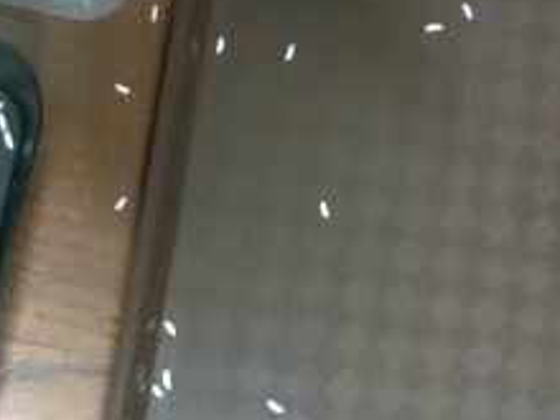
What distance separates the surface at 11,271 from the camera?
0.298m.
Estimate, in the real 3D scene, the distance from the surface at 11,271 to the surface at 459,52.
0.195m.
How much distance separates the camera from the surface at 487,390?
0.335m.
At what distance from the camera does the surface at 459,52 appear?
0.339m.
